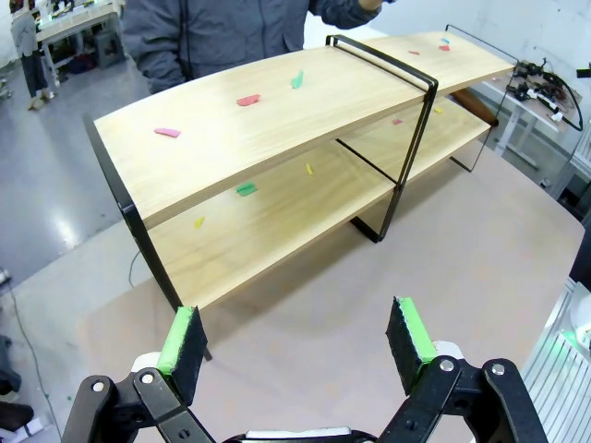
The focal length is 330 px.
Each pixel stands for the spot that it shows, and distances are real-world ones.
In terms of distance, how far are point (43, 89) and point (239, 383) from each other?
3.601 m

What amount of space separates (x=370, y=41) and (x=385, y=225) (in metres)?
0.352

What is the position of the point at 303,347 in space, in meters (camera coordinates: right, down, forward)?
(0.013, 0.200, 0.530)

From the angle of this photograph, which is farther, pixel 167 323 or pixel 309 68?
pixel 167 323

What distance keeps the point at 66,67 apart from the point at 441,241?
415.0cm

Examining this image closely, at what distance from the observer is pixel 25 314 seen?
1.107m

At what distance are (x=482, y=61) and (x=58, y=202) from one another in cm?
227.6

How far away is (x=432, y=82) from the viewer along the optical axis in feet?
1.322

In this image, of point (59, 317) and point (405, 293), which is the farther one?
point (59, 317)

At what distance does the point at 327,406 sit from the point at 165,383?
453 mm

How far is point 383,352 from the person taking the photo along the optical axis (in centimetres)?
52.9

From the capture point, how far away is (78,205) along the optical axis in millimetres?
1777

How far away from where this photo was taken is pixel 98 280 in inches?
49.67

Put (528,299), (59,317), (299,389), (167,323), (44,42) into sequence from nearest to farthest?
(299,389) < (167,323) < (528,299) < (59,317) < (44,42)

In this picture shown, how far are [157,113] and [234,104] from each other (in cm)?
9.0

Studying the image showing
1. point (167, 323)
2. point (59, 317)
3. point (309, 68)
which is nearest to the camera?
point (309, 68)

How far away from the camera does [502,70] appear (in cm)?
55.4

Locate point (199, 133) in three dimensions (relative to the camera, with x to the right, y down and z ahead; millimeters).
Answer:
(-97, -95, 325)

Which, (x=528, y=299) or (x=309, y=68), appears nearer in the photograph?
(x=309, y=68)

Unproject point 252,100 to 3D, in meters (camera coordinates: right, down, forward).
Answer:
(-0.050, -0.146, 0.369)

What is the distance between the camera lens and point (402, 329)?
0.120m

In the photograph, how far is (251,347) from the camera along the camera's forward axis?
52.4cm

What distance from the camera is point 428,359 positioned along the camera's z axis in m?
0.098
